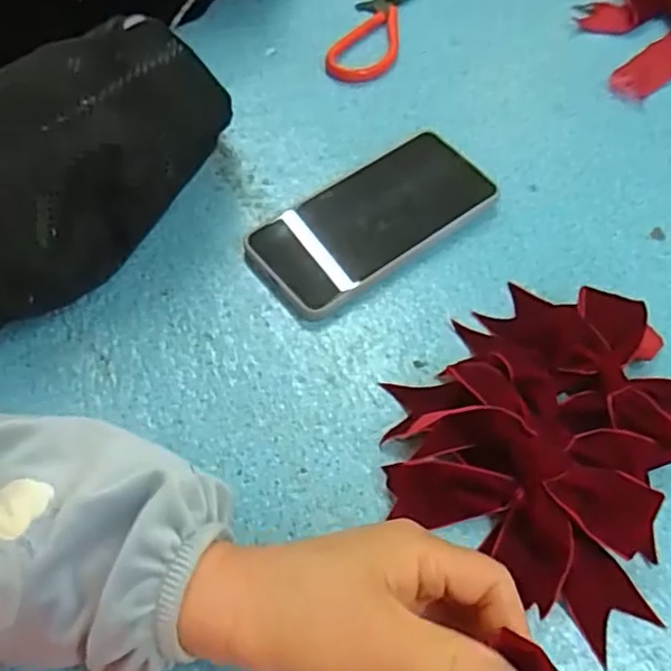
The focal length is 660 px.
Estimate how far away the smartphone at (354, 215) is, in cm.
43.4
